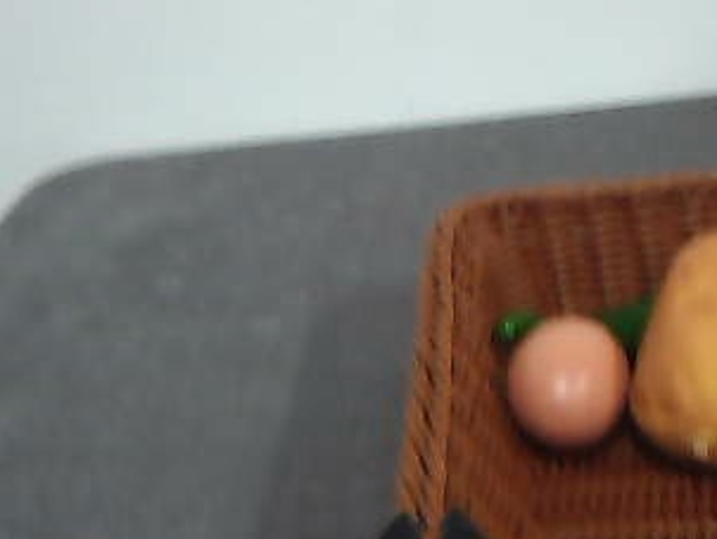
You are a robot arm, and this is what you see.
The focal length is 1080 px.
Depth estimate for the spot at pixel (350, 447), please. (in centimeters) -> 41.8 cm
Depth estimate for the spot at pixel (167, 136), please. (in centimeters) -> 75.7 cm
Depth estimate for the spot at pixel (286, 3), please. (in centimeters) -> 71.4 cm
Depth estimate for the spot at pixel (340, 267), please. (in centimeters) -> 56.4 cm
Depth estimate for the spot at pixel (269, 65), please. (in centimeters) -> 73.3 cm
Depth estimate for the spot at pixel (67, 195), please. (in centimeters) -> 72.5 cm
